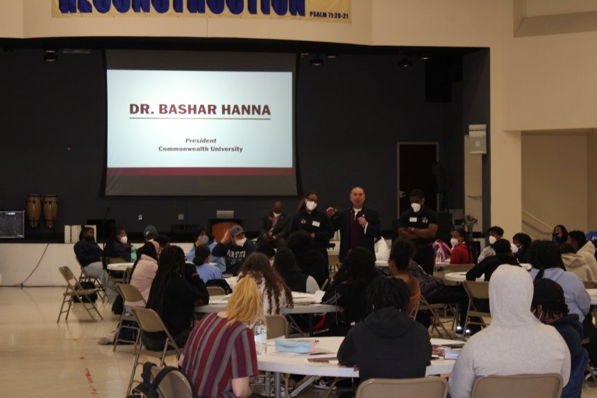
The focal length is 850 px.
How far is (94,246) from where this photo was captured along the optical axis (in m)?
11.8

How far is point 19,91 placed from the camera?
16922mm

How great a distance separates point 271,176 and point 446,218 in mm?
2888

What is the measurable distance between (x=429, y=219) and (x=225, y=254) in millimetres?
2420

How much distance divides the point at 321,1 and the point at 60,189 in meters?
7.38

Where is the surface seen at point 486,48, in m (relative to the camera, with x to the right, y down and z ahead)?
(2.90, -2.32, 13.17)

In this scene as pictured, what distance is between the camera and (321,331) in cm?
674

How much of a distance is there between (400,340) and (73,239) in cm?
1164

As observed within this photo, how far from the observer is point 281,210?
444 inches

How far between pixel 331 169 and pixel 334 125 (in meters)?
0.92

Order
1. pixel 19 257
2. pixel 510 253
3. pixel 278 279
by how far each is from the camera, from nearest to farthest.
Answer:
pixel 278 279 → pixel 510 253 → pixel 19 257

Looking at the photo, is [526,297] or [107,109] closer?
[526,297]

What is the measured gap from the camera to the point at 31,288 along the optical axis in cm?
1413

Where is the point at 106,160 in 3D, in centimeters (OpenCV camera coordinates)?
(-306, -62, 1359)

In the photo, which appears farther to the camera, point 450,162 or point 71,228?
point 450,162

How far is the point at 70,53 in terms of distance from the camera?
1702 centimetres

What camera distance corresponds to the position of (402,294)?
13.0 feet

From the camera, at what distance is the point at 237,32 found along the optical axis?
12.4 m

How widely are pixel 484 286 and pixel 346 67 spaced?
10.6m

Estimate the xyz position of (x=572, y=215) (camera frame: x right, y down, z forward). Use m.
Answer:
(4.91, 0.30, 15.30)

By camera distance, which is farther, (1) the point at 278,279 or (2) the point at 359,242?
(2) the point at 359,242

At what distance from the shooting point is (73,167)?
17.1 meters

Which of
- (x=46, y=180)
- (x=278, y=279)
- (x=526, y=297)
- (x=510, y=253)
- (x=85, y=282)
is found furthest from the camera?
(x=46, y=180)
